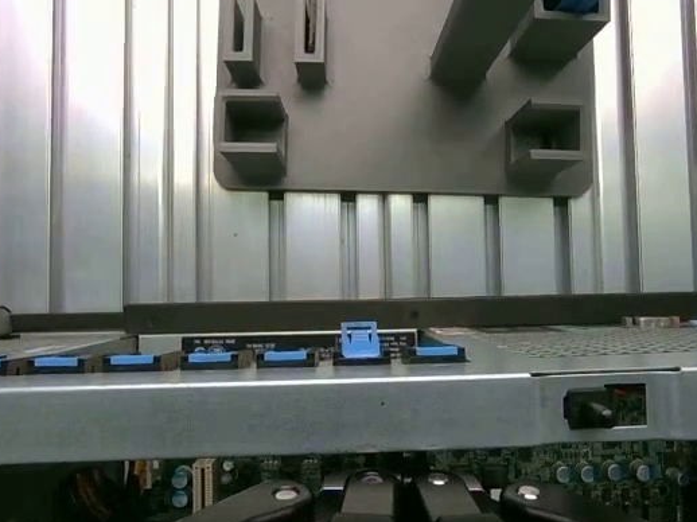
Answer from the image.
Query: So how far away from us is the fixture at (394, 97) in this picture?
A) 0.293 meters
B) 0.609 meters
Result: A)
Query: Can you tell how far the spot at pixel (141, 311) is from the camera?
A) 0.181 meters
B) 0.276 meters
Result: B)
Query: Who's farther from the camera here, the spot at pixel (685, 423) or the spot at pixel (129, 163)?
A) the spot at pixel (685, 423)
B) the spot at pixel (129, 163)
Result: B)
